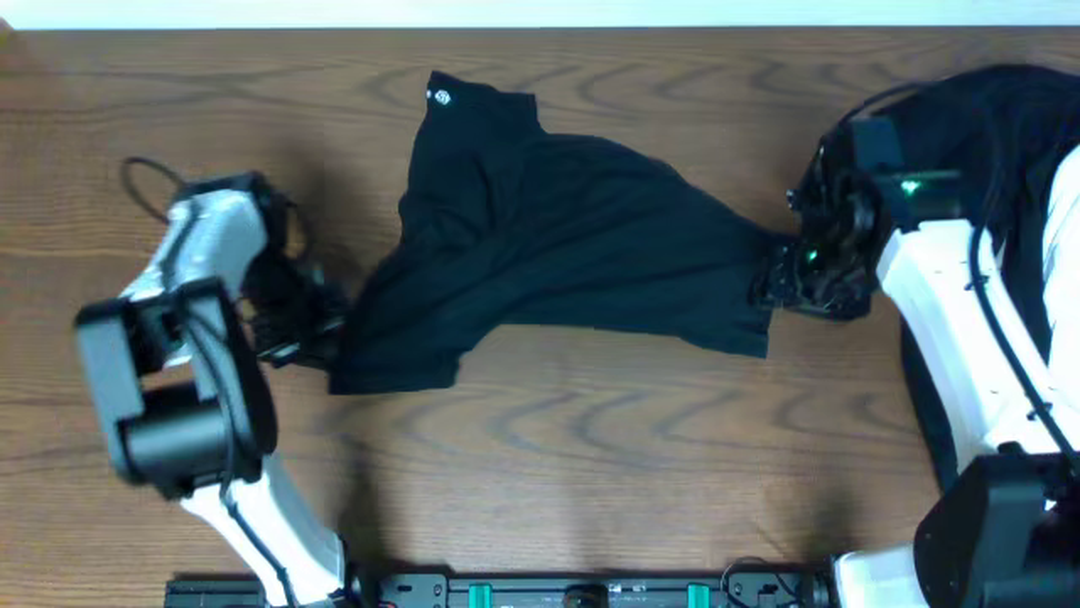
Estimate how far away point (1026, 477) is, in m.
0.41
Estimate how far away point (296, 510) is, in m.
0.63
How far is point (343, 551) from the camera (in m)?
0.71
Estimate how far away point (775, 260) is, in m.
0.72
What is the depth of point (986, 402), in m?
0.45
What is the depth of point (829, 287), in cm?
68.1
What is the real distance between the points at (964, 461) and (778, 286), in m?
0.28
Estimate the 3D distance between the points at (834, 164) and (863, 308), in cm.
15.2
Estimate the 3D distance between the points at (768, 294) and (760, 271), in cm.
3.6
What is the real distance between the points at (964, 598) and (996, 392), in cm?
12.0
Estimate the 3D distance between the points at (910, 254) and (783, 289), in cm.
19.5
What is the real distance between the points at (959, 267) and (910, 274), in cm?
3.0
